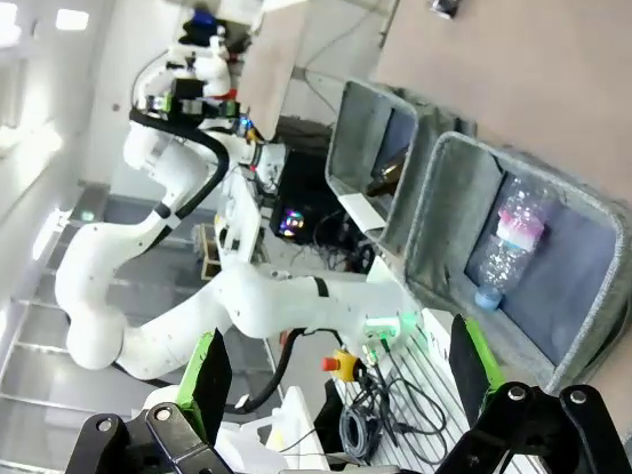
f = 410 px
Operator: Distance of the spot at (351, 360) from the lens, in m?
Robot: around 1.004 meters
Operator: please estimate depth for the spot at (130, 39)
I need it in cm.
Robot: around 443.2 centimeters
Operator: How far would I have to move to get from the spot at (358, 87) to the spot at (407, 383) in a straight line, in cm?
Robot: around 60.2 centimeters
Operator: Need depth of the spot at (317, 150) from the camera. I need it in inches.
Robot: around 74.5 inches
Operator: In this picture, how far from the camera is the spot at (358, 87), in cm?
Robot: around 75.8 centimeters
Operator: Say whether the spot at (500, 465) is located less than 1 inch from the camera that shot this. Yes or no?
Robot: no
